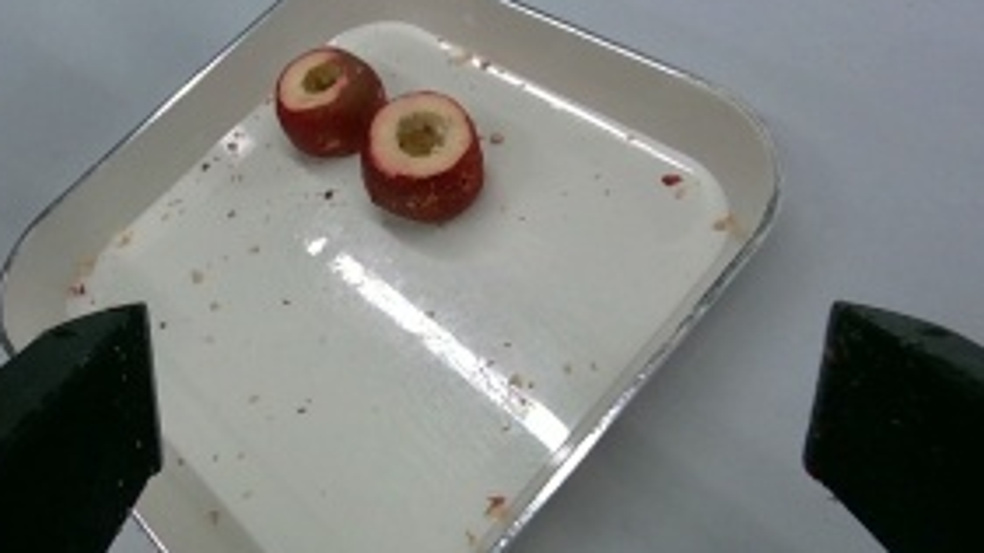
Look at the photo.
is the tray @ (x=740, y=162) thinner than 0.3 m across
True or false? true
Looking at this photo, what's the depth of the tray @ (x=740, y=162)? Depth: 16.5 cm.
